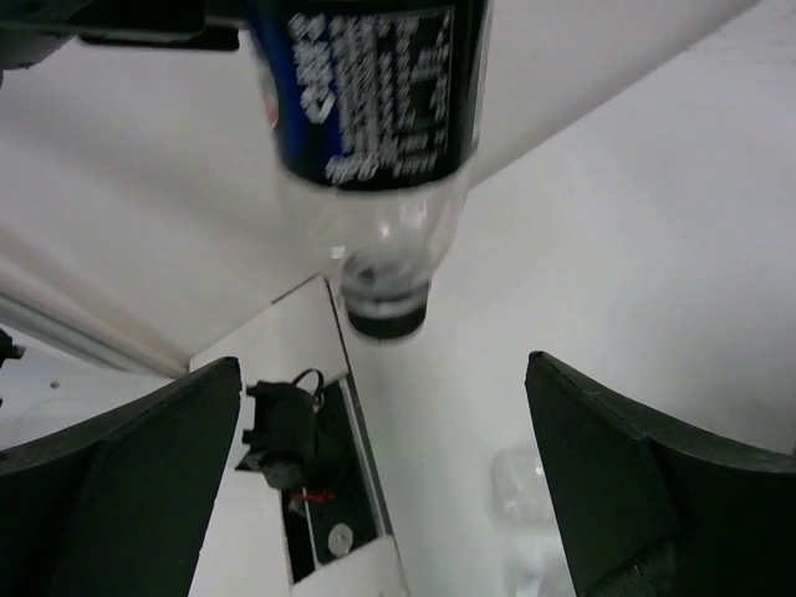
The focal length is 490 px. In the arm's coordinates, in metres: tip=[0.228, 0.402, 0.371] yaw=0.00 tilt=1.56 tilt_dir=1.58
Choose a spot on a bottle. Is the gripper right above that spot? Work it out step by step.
Bottle: at (374, 81)
Where the gripper would land: (597, 566)
Offset right in the picture ≈ 0.037 m (measured in the arm's xy plane; from this camera angle, the point appears left of the landing spot)
Offset up in the picture ≈ 0.019 m
Picture right, in the arm's axes = (cos(yaw), sin(yaw)) = (cos(0.00), sin(0.00)) = (1.000, 0.000)
Picture up, in the arm's axes = (-sin(yaw), cos(yaw)) = (0.000, 1.000)
Move = offset right × picture right + offset up × picture up = 0.037 × (1.000, 0.000) + 0.019 × (0.000, 1.000) = (0.037, 0.019) m
Goal = tip + move = (0.228, 0.402) + (0.037, 0.019) = (0.265, 0.421) m
Distance to move = √(0.037² + 0.019²) = 0.042 m
Lined up (within 0.02 m)? 0.042 ≥ 0.02, so no
